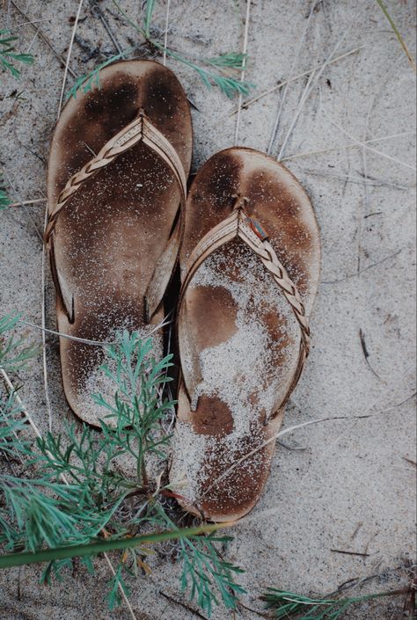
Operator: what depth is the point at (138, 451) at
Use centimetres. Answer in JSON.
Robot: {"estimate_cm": 62.2}
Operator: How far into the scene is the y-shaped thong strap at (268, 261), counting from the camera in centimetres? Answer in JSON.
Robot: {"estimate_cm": 56.4}
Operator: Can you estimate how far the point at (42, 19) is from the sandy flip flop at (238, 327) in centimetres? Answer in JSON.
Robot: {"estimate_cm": 26.6}
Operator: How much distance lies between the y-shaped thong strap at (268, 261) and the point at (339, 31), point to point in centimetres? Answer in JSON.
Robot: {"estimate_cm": 19.3}
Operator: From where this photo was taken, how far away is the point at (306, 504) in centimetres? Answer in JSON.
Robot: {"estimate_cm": 63.9}
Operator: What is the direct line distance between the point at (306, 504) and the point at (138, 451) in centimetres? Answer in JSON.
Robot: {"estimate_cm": 13.2}
